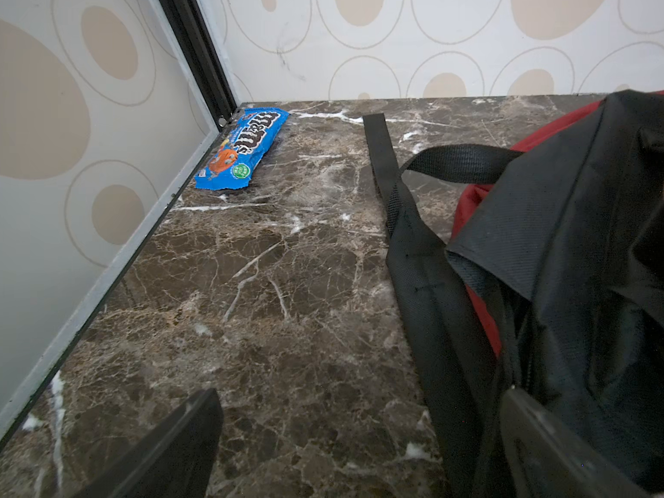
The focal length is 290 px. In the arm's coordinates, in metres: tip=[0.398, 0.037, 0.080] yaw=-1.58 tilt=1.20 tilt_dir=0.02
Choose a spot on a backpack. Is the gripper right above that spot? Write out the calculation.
Backpack: pixel (555, 306)
Spot straight below the gripper: (370, 443)
Offset right in the image ≈ 0.085 m
Offset up in the image ≈ 0.038 m
Image right, in the arm's axes = (cos(yaw), sin(yaw)) = (cos(-1.58), sin(-1.58)) = (-0.009, -1.000)
Image up, in the arm's axes = (-sin(yaw), cos(yaw)) = (1.000, -0.009)
Move = offset right * image right + offset up * image up = 0.085 * (-0.009, -1.000) + 0.038 * (1.000, -0.009) = (0.037, -0.085) m
Target = tip + move = (0.398, 0.037) + (0.037, -0.085) = (0.435, -0.048) m
Length of the move = sqrt(0.037^2 + (-0.085)^2) = 0.093 m
Lined up (within 0.02 m)? 0.093 >= 0.02, so no
